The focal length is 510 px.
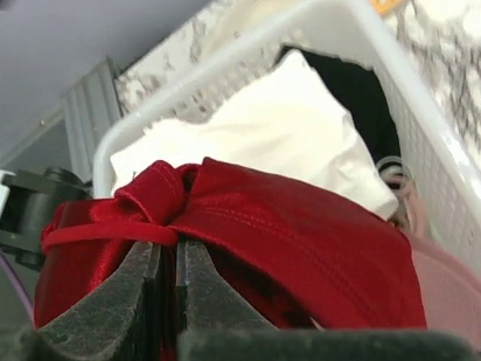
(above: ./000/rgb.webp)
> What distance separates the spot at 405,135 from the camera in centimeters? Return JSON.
{"estimate_cm": 34.9}
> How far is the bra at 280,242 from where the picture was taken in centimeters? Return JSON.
{"estimate_cm": 13.6}
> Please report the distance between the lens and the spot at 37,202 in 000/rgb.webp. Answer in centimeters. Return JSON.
{"estimate_cm": 41.5}
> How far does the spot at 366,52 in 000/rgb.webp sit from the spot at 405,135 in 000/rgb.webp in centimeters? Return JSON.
{"estimate_cm": 6.3}
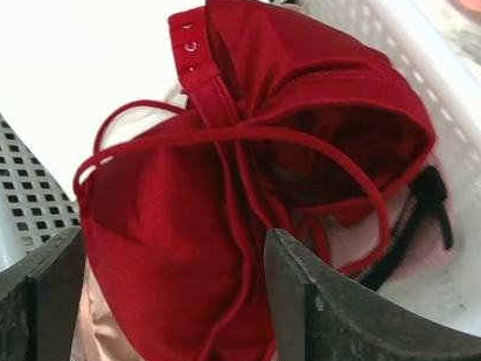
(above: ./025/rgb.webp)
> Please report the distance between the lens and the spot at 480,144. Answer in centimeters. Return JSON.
{"estimate_cm": 20.4}
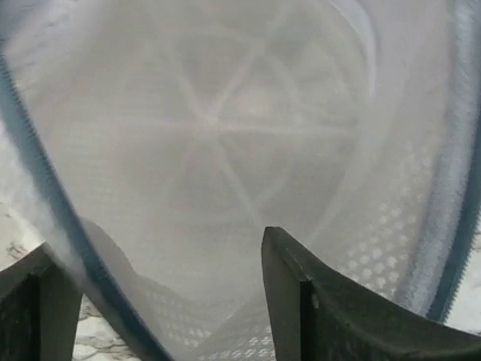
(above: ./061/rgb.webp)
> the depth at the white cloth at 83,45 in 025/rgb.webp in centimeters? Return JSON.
{"estimate_cm": 30.4}
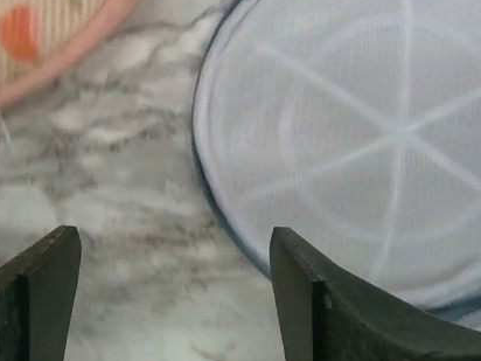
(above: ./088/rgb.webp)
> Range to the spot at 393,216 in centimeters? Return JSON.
{"estimate_cm": 23.6}
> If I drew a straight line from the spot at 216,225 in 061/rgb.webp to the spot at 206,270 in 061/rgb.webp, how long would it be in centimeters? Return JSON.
{"estimate_cm": 2.2}
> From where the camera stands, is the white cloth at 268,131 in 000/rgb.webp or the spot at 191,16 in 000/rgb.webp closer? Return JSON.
{"estimate": "white cloth at 268,131 in 000/rgb.webp"}
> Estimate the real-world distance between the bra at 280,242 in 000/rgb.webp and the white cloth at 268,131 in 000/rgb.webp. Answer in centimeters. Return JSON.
{"estimate_cm": 24.0}
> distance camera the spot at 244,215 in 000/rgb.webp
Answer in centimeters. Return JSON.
{"estimate_cm": 13.7}
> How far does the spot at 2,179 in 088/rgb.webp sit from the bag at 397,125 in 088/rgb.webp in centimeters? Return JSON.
{"estimate_cm": 17.5}
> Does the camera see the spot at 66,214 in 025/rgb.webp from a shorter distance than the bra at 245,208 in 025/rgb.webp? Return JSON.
{"estimate": false}
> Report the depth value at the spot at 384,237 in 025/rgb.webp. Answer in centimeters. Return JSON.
{"estimate_cm": 21.7}
